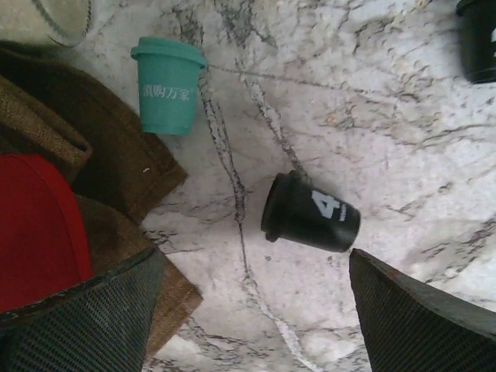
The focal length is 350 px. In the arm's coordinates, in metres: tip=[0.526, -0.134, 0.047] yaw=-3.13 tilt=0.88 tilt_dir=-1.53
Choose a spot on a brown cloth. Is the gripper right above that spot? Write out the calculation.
Brown cloth: at (42, 106)
Where the gripper would land: (249, 247)
Offset right in the picture: about -0.092 m
Offset up in the picture: about 0.067 m
Picture right, in the arm's axes = (cos(yaw), sin(yaw)) = (cos(-3.13), sin(-3.13)) = (-1.000, -0.012)
Picture up, in the arm's axes = (-sin(yaw), cos(yaw)) = (0.012, -1.000)
Move = offset right * picture right + offset up * picture up = -0.092 * (-1.000, -0.012) + 0.067 * (0.012, -1.000) = (0.093, -0.066) m
Target = tip + move = (0.526, -0.134) + (0.093, -0.066) = (0.619, -0.200) m
Length of the move = sqrt(0.093^2 + (-0.066)^2) = 0.114 m
Lined up (within 0.02 m)? 0.114 >= 0.02, so no
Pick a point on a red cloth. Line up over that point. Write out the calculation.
Red cloth: at (31, 243)
Where the gripper would land: (249, 247)
Offset right in the picture: about -0.079 m
Offset up in the picture: about 0.007 m
Picture right, in the arm's axes = (cos(yaw), sin(yaw)) = (cos(-3.13), sin(-3.13)) = (-1.000, -0.012)
Picture up, in the arm's axes = (-sin(yaw), cos(yaw)) = (0.012, -1.000)
Move = offset right * picture right + offset up * picture up = -0.079 * (-1.000, -0.012) + 0.007 * (0.012, -1.000) = (0.079, -0.006) m
Target = tip + move = (0.526, -0.134) + (0.079, -0.006) = (0.605, -0.140) m
Length of the move = sqrt(0.079^2 + (-0.006)^2) = 0.079 m
Lined up already (within 0.02 m)? 0.079 >= 0.02, so no
